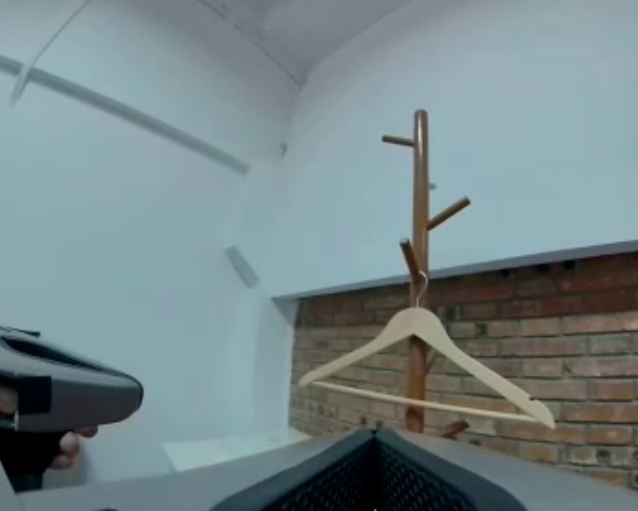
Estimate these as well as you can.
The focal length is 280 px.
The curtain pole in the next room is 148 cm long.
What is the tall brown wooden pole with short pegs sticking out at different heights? It is a coat stand.
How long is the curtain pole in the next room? 148 cm
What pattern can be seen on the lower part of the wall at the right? It has rows of reddish-brown bricks separated by lines of mortar.
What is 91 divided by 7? 13
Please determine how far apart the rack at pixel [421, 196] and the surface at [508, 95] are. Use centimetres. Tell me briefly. 57.2 cm
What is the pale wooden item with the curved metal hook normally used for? It is normally used for hanging up clothes.
